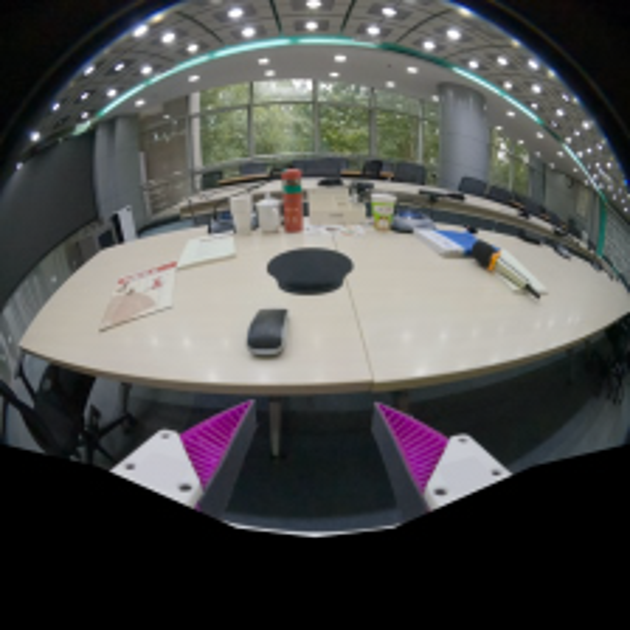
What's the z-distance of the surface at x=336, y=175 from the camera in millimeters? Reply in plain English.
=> The depth is 2747 mm.
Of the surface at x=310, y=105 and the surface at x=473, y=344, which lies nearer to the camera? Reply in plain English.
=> The closer one is the surface at x=473, y=344.
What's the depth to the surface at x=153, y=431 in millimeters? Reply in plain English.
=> I'd estimate 944 mm.
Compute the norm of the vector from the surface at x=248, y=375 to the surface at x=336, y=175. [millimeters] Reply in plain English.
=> I get 3052 mm.
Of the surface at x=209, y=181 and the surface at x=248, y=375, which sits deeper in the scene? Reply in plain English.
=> It would be the surface at x=209, y=181.
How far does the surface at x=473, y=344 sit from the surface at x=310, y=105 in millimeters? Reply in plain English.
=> Estimated: 5755 mm.
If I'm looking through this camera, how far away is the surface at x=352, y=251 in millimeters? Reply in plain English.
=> It's 678 mm away.
